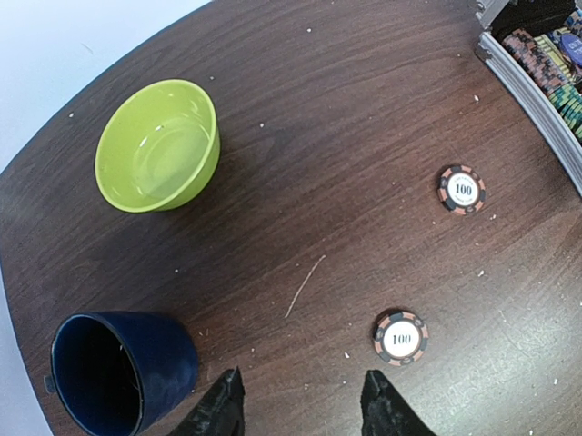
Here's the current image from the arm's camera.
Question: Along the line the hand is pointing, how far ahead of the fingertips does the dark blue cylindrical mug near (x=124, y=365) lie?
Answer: 9 centimetres from the fingertips.

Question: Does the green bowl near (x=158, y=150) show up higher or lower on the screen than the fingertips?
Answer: The green bowl near (x=158, y=150) is higher in the image.

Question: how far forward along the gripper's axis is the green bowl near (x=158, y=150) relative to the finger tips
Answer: Roughly 19 centimetres.

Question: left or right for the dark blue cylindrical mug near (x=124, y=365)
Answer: Left.

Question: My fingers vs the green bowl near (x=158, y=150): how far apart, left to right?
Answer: From here, 13 centimetres to the left.

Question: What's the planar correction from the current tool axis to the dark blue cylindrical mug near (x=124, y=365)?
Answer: Move 15 centimetres to the left and 11 centimetres down.

